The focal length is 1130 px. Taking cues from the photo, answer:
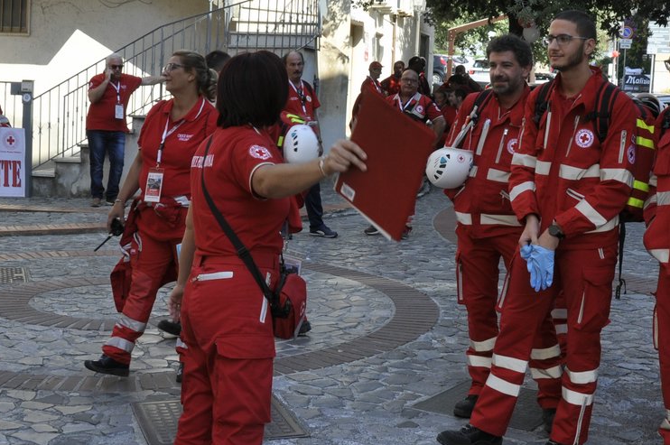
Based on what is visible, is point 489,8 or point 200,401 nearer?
point 200,401

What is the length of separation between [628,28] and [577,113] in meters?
18.8

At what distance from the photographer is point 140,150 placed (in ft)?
23.5

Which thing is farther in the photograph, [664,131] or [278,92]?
[664,131]

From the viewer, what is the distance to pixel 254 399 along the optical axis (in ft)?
13.4

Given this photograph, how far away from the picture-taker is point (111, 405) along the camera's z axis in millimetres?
6512

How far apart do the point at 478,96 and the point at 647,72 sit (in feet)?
118

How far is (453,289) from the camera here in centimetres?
1023

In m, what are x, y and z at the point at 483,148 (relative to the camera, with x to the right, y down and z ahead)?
(0.82, -0.41, 6.14)

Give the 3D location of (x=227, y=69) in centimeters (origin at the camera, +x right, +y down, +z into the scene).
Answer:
(-40, -57, 421)

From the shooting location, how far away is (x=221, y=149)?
4.12 m

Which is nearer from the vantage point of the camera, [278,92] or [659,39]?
[278,92]

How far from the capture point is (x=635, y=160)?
536 centimetres

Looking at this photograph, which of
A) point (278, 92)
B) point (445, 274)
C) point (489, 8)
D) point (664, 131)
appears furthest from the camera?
point (489, 8)

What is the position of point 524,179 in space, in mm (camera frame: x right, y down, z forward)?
(953, -218, 5621)

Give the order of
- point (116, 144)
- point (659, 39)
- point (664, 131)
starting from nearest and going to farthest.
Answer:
1. point (664, 131)
2. point (116, 144)
3. point (659, 39)

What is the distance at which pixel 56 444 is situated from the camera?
5.81 meters

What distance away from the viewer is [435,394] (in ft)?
22.4

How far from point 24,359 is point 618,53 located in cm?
2510

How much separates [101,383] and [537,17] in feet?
45.4

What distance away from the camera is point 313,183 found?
13.0 feet

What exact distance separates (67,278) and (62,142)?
8.59 meters

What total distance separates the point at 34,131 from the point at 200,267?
1515 cm
